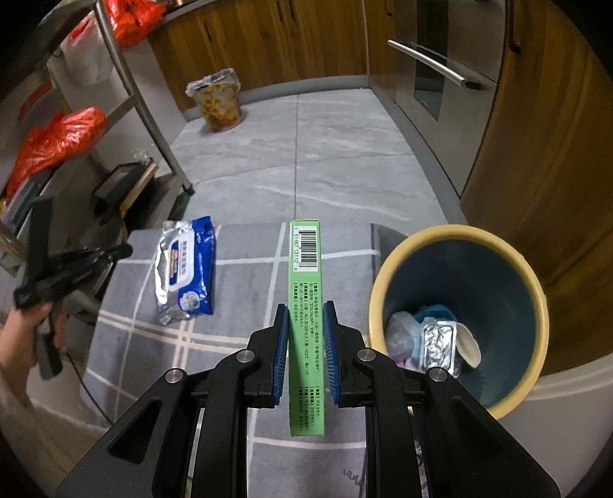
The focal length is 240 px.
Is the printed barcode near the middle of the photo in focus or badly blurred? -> Reasonably in focus
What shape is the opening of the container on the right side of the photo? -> The opening is round.
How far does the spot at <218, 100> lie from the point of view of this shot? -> 91.7 centimeters.
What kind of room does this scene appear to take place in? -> It appears to be a kitchen, with wooden cabinets and a built-in appliance.
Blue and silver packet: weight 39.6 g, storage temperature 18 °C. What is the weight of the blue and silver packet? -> The blue and silver packet weighs 39.6 g.
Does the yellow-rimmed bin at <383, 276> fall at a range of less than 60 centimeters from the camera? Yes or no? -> Yes.
